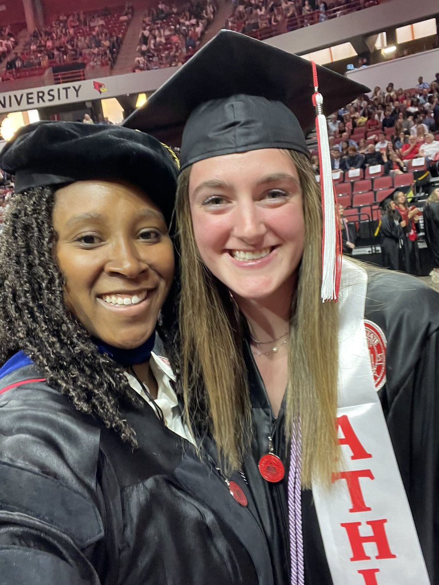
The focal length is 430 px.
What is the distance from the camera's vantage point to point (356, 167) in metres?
8.99

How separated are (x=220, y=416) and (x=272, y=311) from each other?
343mm

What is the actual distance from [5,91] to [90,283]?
550 inches

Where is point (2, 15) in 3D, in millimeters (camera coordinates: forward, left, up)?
(14320, 7170, 9133)

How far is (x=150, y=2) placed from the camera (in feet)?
47.2

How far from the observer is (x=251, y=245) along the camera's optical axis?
1140 mm

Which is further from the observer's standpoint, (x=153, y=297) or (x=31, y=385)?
(x=153, y=297)

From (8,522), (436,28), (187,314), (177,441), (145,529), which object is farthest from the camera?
(436,28)

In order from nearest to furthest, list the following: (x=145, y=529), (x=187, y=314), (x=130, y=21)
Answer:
1. (x=145, y=529)
2. (x=187, y=314)
3. (x=130, y=21)

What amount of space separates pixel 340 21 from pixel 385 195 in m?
5.49

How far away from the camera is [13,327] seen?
997 millimetres

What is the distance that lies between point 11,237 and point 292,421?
0.87 m

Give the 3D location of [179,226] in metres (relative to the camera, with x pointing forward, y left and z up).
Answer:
(1.30, 0.12, 0.20)

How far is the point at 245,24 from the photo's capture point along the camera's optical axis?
40.3ft

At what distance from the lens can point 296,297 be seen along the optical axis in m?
1.29

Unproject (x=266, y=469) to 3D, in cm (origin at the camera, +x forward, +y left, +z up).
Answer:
(120, -13, -49)

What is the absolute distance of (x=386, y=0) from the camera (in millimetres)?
10641

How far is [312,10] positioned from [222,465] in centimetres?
1352

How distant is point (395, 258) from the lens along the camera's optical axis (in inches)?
251

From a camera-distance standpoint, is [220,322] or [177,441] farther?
[220,322]

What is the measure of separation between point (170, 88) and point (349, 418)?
1053 mm

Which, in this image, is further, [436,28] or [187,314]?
[436,28]

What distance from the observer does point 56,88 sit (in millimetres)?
12664
